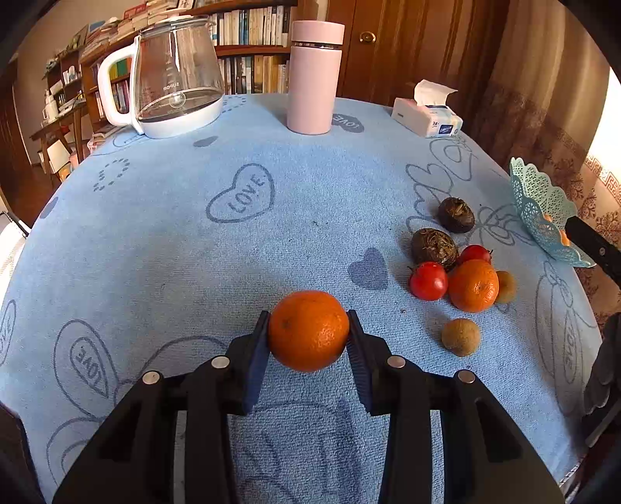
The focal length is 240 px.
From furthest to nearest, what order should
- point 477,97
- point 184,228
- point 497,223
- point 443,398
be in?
point 477,97 > point 497,223 > point 184,228 > point 443,398

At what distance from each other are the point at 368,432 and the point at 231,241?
0.155 metres

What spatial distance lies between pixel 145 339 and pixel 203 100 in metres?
0.321

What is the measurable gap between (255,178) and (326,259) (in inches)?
4.38

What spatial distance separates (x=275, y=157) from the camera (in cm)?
24.6

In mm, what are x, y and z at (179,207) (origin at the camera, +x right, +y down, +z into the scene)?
(-113, -43, 186)

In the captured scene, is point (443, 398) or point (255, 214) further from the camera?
point (255, 214)

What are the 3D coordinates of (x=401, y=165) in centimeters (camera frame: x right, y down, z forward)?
(11.5, -11.1, 26.5)

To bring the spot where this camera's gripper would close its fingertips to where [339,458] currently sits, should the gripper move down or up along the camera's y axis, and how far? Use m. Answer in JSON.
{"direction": "down", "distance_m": 0.069}

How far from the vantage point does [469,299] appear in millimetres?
136

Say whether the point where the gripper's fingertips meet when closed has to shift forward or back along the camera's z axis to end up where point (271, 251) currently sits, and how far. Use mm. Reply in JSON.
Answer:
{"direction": "forward", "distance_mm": 39}

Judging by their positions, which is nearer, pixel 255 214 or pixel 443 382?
pixel 443 382

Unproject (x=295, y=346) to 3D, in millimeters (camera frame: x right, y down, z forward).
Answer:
(-5, 38, 94)

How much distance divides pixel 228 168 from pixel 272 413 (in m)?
0.219

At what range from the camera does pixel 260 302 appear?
0.473 feet

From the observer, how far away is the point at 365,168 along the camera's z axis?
0.824 ft

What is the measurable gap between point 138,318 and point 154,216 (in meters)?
0.096

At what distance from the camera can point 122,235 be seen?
6.30 inches

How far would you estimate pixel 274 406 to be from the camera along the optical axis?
4.20 inches

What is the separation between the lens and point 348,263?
17.0 centimetres

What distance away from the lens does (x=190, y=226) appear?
175 millimetres

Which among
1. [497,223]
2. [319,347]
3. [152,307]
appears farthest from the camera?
[497,223]

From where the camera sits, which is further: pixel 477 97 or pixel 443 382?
pixel 477 97

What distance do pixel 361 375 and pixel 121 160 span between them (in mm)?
347

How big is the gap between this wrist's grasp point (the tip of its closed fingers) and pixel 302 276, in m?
0.036

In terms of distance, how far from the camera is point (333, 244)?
0.179 metres

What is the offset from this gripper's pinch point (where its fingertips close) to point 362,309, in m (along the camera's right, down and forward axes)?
(0.035, 0.000, 0.017)
